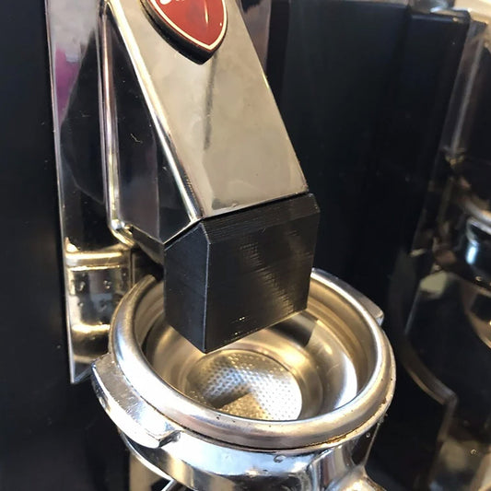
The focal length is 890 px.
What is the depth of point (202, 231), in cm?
21.3
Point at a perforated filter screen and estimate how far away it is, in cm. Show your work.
Pixel: (245, 386)
Endpoints: (189, 372), (301, 399)
Apparent size = sqrt((301 - 189)^2 + (399 - 372)^2) = 115 px
Actual size ≈ 3.3 cm
Depth = focal length * actual size / apparent size = 890 * 3.3 / 115 = 25.5 cm
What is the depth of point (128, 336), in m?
0.233
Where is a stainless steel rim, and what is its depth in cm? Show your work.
Pixel: (242, 426)
Endpoints: (115, 356), (389, 398)
Apparent size = sqrt((389 - 115)^2 + (398 - 356)^2) = 277 px
Actual size ≈ 6.9 cm
Depth = focal length * actual size / apparent size = 890 * 6.9 / 277 = 22.2 cm
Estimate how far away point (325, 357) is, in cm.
26.3
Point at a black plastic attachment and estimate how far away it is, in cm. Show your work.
Pixel: (239, 272)
Endpoints: (169, 323), (317, 215)
Apparent size = sqrt((317 - 169)^2 + (323 - 215)^2) = 183 px
Actual size ≈ 4.6 cm
Depth = focal length * actual size / apparent size = 890 * 4.6 / 183 = 22.4 cm
